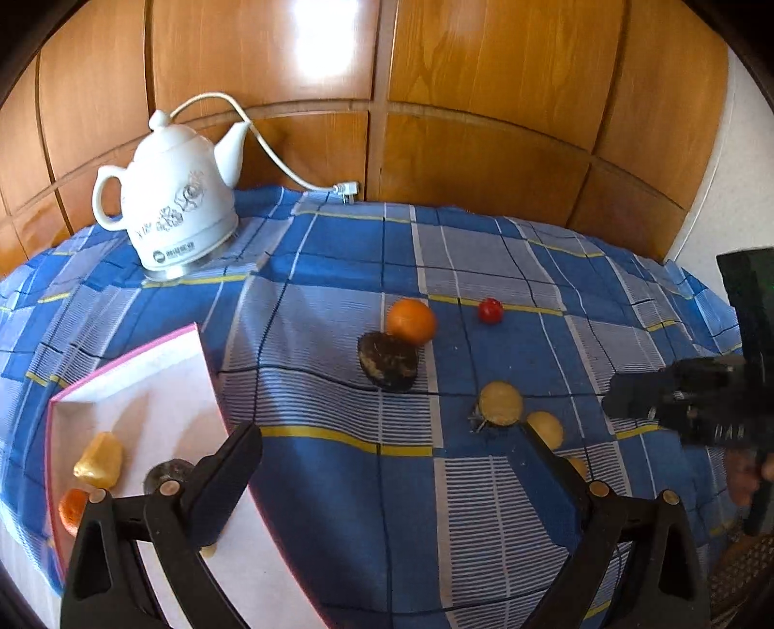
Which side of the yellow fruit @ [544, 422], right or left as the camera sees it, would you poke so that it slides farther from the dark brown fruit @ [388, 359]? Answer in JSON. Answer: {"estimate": "left"}
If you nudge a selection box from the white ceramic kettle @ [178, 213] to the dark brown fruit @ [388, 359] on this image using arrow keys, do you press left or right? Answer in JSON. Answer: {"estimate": "right"}
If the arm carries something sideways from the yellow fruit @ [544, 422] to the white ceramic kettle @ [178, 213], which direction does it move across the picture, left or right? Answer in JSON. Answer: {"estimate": "left"}
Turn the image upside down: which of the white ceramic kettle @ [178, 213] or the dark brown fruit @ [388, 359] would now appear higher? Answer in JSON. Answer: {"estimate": "the dark brown fruit"}
